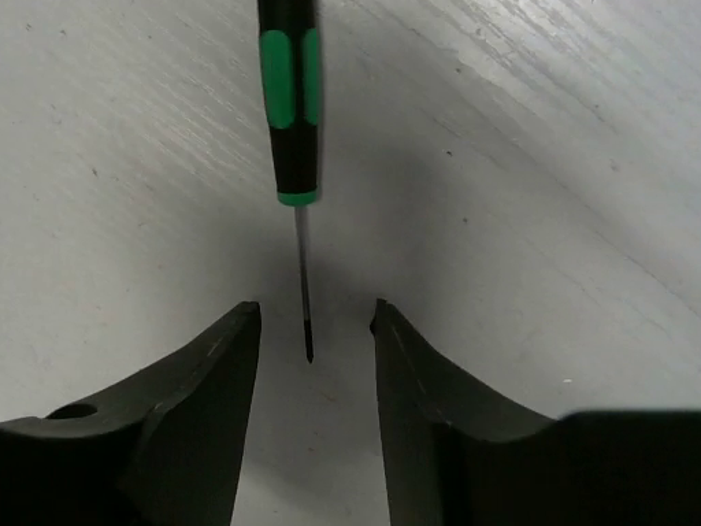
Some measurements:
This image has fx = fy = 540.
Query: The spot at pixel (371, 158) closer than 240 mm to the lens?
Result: yes
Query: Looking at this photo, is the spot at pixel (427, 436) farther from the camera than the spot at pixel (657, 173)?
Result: no
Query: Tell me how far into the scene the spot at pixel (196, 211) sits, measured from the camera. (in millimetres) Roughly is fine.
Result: 143 mm, roughly.
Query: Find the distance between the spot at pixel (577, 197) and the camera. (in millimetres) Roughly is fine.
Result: Around 134 mm.
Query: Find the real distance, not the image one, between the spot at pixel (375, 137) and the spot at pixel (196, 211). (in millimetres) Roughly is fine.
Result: About 52 mm apart.
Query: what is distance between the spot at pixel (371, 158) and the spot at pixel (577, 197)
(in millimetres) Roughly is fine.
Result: Around 52 mm, point to point.
